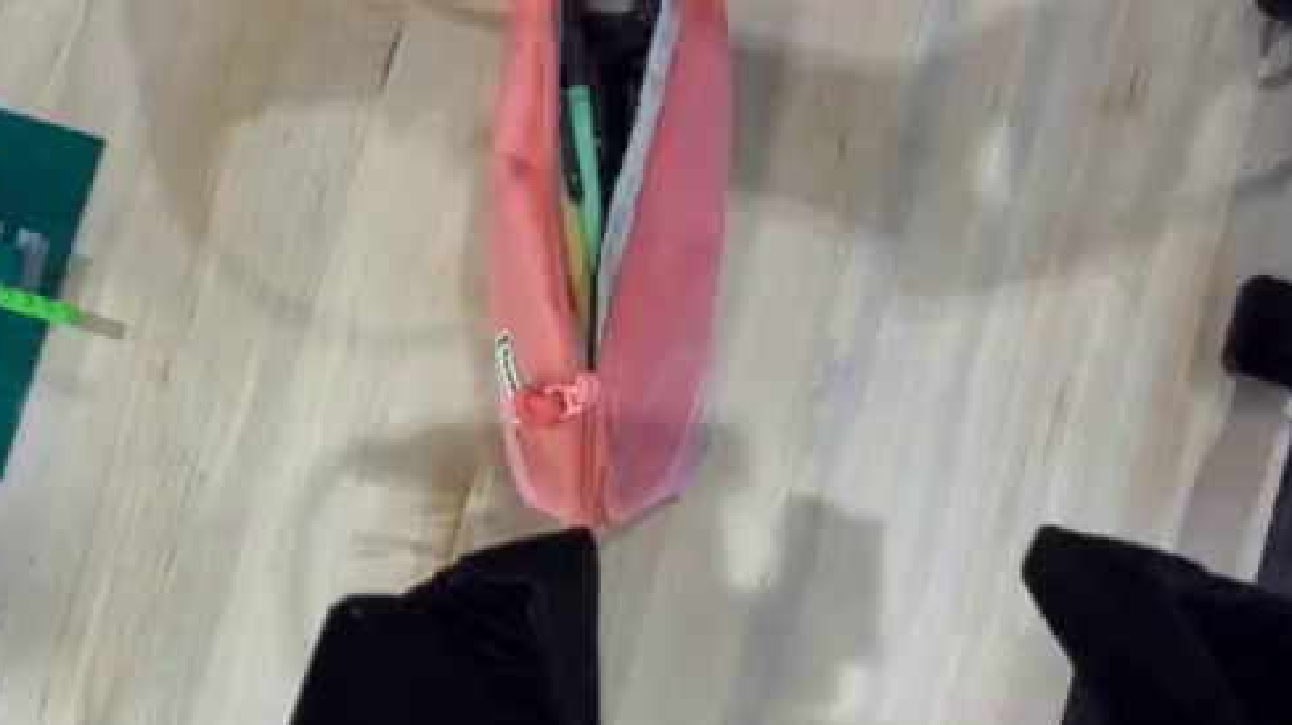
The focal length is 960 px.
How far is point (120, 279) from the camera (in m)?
0.43
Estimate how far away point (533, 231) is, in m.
0.35
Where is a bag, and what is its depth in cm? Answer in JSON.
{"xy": [597, 379], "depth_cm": 34.3}
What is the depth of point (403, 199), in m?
0.44
